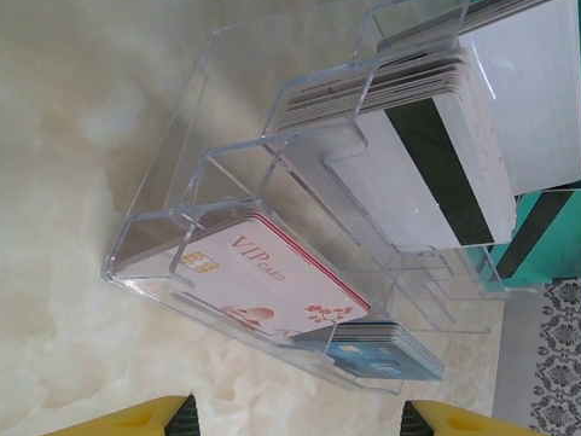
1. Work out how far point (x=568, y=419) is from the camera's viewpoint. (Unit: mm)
647 mm
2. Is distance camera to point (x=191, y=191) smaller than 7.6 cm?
No
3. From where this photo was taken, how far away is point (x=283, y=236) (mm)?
143 mm
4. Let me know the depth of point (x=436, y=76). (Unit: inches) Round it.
5 in
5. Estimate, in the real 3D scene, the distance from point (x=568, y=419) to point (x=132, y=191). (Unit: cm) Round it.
72 cm
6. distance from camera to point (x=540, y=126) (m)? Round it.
0.15 m
